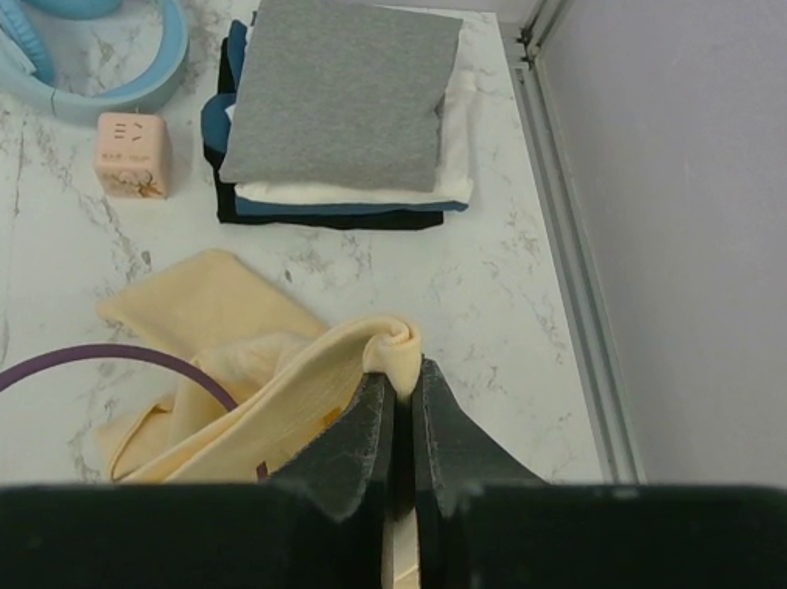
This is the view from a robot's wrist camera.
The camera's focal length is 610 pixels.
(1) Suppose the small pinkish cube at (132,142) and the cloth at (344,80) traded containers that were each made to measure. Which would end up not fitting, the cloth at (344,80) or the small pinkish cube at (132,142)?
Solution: The cloth.
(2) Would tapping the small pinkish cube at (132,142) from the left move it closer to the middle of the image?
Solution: Yes.
